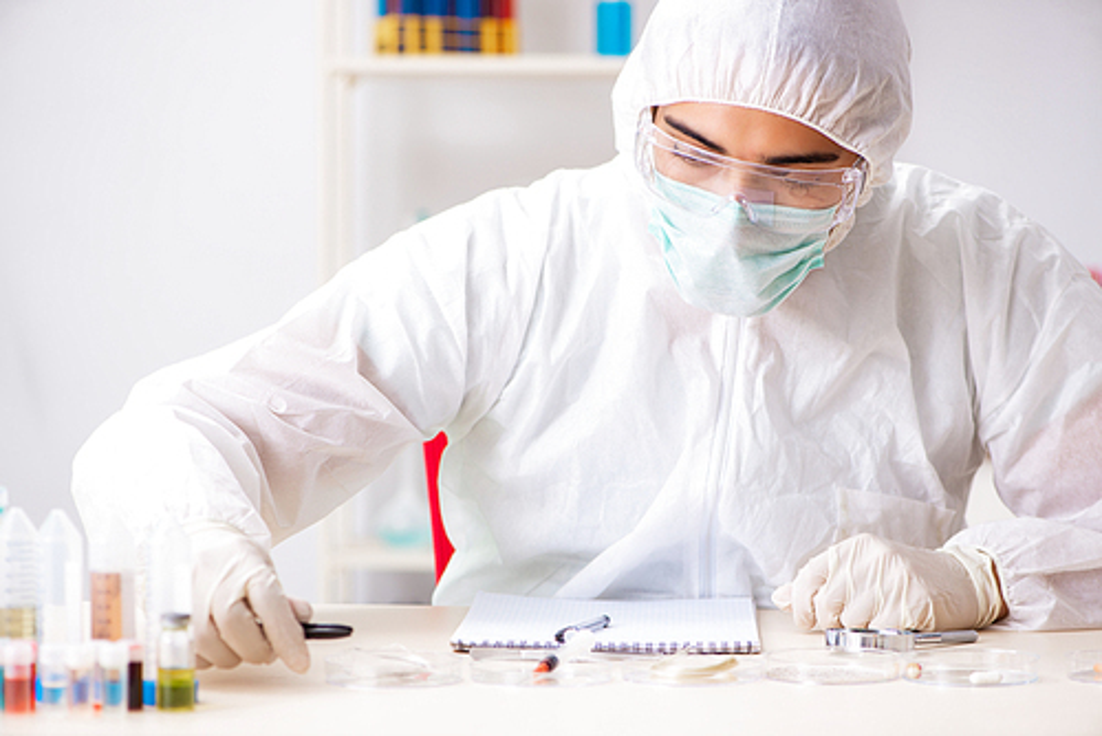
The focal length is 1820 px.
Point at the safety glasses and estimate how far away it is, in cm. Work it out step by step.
Location: (741, 181)
Edge pixels: (635, 157), (856, 203)
Span in pixels = sqrt((856 - 635)^2 + (203 - 157)^2) = 226 px
Real span ≈ 15.8 cm
Distance from the camera = focal length * real span / span in pixels = 1820 * 15.8 / 226 = 127.2 cm
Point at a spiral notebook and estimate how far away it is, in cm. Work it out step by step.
Location: (622, 626)
Edge pixels: (459, 624), (757, 626)
Span in pixels = sqrt((757 - 459)^2 + (626 - 624)^2) = 298 px
Real span ≈ 19.3 cm
Distance from the camera = focal length * real span / span in pixels = 1820 * 19.3 / 298 = 117.9 cm
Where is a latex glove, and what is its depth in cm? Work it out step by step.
Location: (893, 587)
Edge pixels: (776, 589), (997, 587)
Span in pixels = sqrt((997 - 776)^2 + (589 - 587)^2) = 221 px
Real span ≈ 14.4 cm
Distance from the camera = focal length * real span / span in pixels = 1820 * 14.4 / 221 = 118.6 cm
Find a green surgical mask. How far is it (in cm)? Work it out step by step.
Location: (735, 250)
Edge pixels: (651, 230), (820, 265)
Span in pixels = sqrt((820 - 651)^2 + (265 - 230)^2) = 173 px
Real span ≈ 12.3 cm
Distance from the camera = focal length * real span / span in pixels = 1820 * 12.3 / 173 = 129.4 cm
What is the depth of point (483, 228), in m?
1.367
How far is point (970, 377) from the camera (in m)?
1.383
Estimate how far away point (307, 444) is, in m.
1.273
